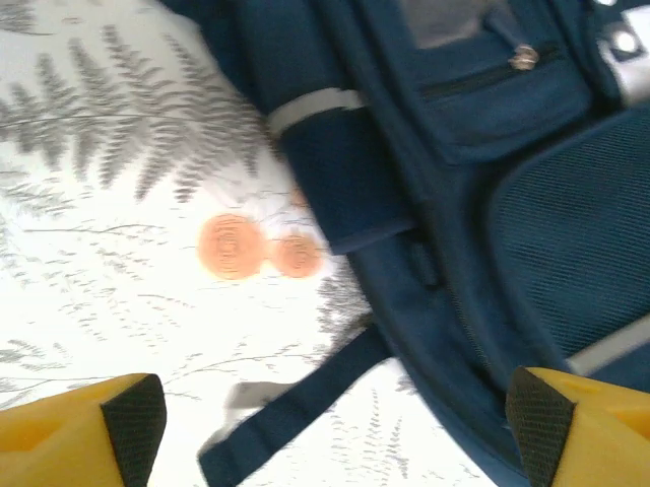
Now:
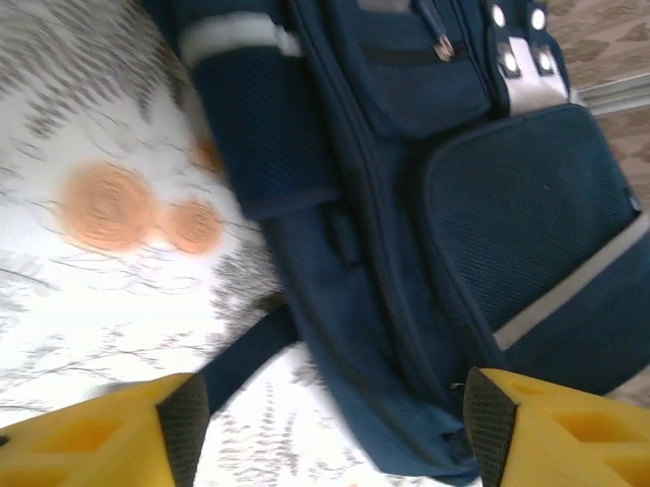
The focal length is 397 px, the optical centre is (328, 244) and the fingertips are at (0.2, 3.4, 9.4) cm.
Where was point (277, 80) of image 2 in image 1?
[343, 134]
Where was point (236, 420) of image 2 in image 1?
[343, 421]
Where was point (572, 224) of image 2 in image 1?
out of view
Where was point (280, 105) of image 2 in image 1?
[349, 153]
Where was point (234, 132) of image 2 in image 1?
[312, 180]
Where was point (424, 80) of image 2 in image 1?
[497, 98]
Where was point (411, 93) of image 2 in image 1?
[482, 115]
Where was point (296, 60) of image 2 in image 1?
[362, 110]
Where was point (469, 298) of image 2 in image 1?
[537, 322]
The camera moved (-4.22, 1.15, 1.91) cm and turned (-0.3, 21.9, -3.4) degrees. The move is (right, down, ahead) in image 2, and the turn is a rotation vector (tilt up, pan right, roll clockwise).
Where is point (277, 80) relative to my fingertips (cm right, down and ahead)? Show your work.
In image 1: (343, 134)
Lens distortion: small
With the camera's turn undone = (343, 134) rotated by (0.3, -21.9, 3.4) degrees = (193, 122)
Parallax in x = 193 - 277 = -84 px
Pixels from centre = 193 - 328 = -135 px
Depth = (focal length · move right - pixels from centre · move ahead) / parallax = (397 · (-4.22) - (-135) · 1.91) / (-84) = (-1675.34 - (-257.85)) / (-84) = -1417.49 / (-84) = 16.9 cm
Right of the camera = (x - centre x) · depth / focal length = (277 - 328) · 16.9 / 397 = -2.2 cm
Down from the camera = (y - centre y) · depth / focal length = (80 - 244) · 16.9 / 397 = -7.0 cm
From the fingertips = (right, down, depth) - fingertips = (-2.2, -7.0, 16.9) - (0.2, 3.4, 9.4) = (-2.4, -10.4, 7.5) cm
Would closing now pinch that exact spot? no
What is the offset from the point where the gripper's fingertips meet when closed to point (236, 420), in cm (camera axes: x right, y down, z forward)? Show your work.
In image 1: (343, 421)
Lens distortion: small
With the camera's turn undone = (343, 421) rotated by (0.3, -21.9, 3.4) degrees = (174, 426)
Parallax in x = 174 - 236 = -62 px
Pixels from centre = 174 - 328 = -154 px
Depth = (focal length · move right - pixels from centre · move ahead) / parallax = (397 · (-4.22) - (-154) · 1.91) / (-62) = (-1675.34 - (-294.14)) / (-62) = -1381.2 / (-62) = 22.3 cm
Right of the camera ≈ -5.3 cm
Down from the camera ≈ 10.1 cm
From the fingertips = (right, down, depth) - fingertips = (-5.3, 10.1, 22.3) - (0.2, 3.4, 9.4) = (-5.5, 6.7, 12.9) cm
Would closing now pinch that exact spot? no
